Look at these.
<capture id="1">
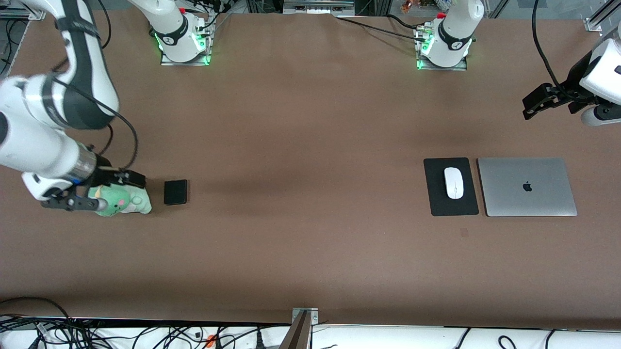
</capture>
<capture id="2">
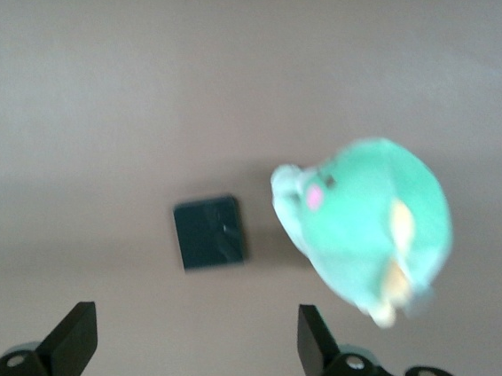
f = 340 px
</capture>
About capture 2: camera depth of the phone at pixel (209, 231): 39.9 cm
